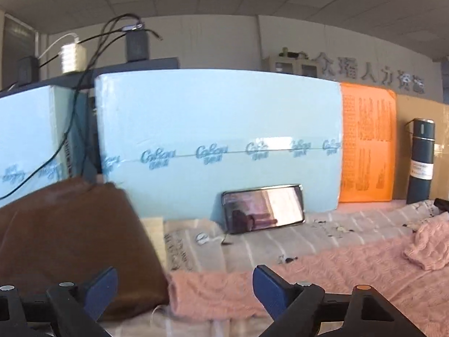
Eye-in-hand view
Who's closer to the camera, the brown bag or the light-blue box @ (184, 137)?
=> the brown bag
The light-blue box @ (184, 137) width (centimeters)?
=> 25.6 cm
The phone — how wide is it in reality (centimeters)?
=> 7.2 cm
